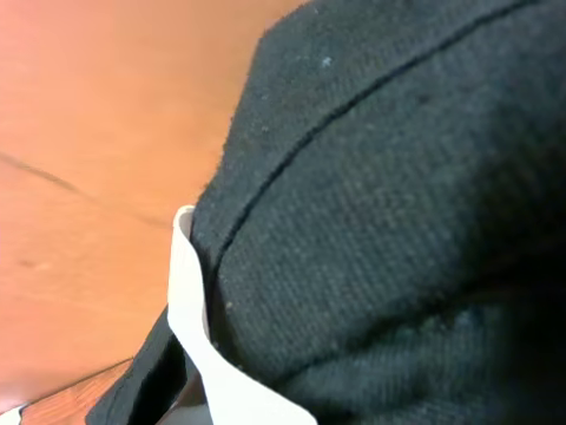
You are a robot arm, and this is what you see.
Pixel (35, 18) is farther from the camera than pixel (159, 366) by 4 inches.
Of pixel (105, 159) and pixel (34, 403), the more distant from the viewpoint is pixel (34, 403).
From the viewpoint of this photo, pixel (162, 334) is 3 inches away.
